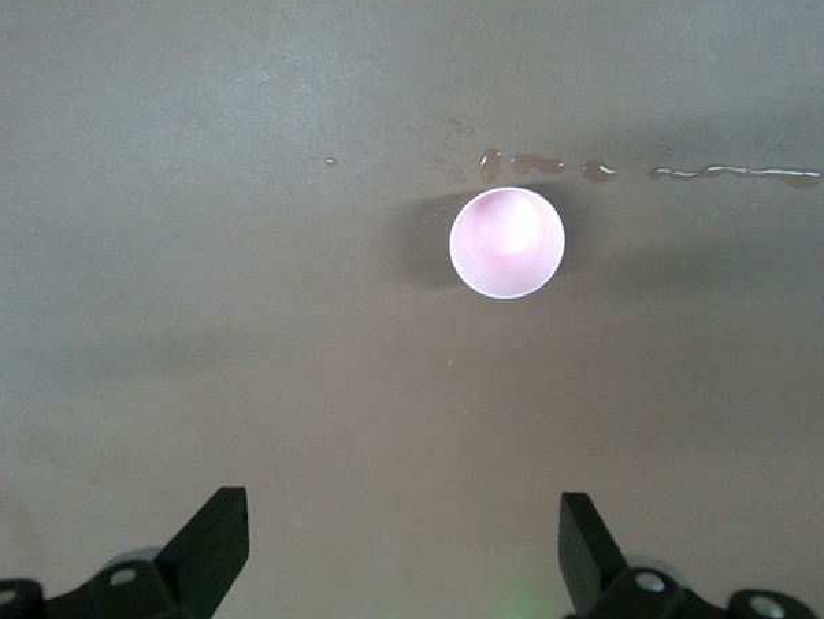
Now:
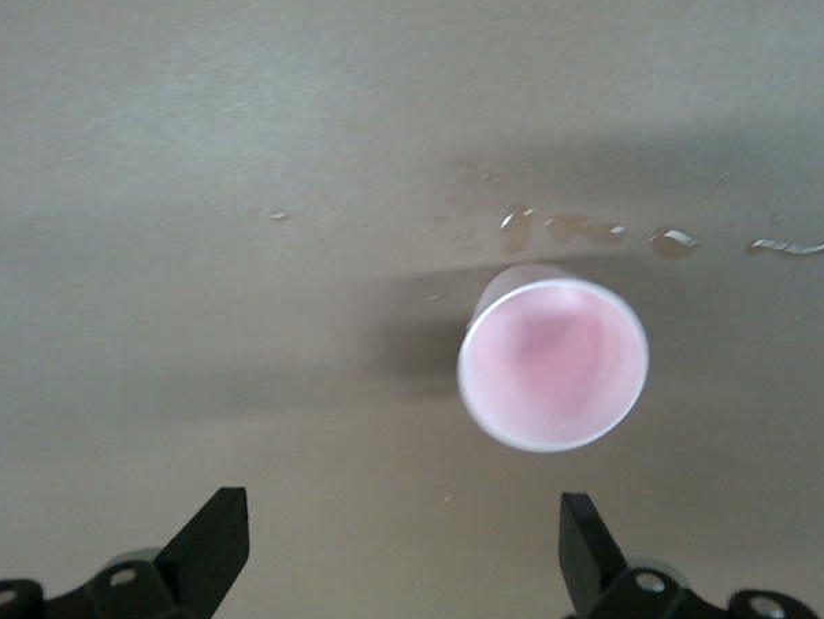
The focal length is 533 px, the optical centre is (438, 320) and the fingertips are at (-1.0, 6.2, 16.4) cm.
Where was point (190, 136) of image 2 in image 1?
[271, 109]
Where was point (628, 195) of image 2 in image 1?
[566, 139]
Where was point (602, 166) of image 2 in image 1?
[547, 120]
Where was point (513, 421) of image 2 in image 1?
[487, 284]
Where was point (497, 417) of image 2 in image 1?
[479, 285]
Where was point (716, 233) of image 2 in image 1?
[628, 164]
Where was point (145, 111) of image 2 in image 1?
[242, 93]
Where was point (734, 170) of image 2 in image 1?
[637, 120]
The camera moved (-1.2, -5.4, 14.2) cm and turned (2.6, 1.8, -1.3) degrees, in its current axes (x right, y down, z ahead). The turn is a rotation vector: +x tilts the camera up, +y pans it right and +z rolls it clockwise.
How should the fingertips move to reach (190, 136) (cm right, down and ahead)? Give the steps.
Match in image 1: (271, 109)
Lens distortion: small
Without the rotation = (271, 109) rotated by (-2.6, -1.8, 1.3) degrees = (260, 131)
Disparity in x = 260 - 190 = 70 px
Pixels from centre = 260 - 438 = -178 px
Depth = (focal length * move right - pixels from centre * move ahead) / disparity = (533 * (-1.2) - (-178) * 14.2) / 70 = (-639.6 - (-2527.6)) / 70 = 1888 / 70 = 27.0 cm
Right of the camera ≈ -12.7 cm
Down from the camera ≈ -9.5 cm
From the fingertips = (right, down, depth) - fingertips = (-12.7, -9.5, 27.0) - (-1.0, 6.2, 16.4) = (-11.7, -15.7, 10.6) cm
Would closing now pinch that exact spot? no
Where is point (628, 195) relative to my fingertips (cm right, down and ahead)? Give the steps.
Match in image 1: (566, 139)
Lens distortion: small
Without the rotation = (566, 139) rotated by (-2.6, -1.8, 1.3) degrees = (550, 169)
Disparity in x = 550 - 628 = -78 px
Pixels from centre = 550 - 438 = 112 px
Depth = (focal length * move right - pixels from centre * move ahead) / disparity = (533 * (-1.2) - 112 * 14.2) / (-78) = (-639.6 - 1590.4) / (-78) = -2230 / (-78) = 28.6 cm
Right of the camera = (x - centre x) * depth / focal length = (628 - 438) * 28.6 / 533 = 10.2 cm
Down from the camera = (y - centre y) * depth / focal length = (195 - 320) * 28.6 / 533 = -6.7 cm
From the fingertips = (right, down, depth) - fingertips = (10.2, -6.7, 28.6) - (-1.0, 6.2, 16.4) = (11.2, -12.9, 12.2) cm
Would closing now pinch that exact spot? no
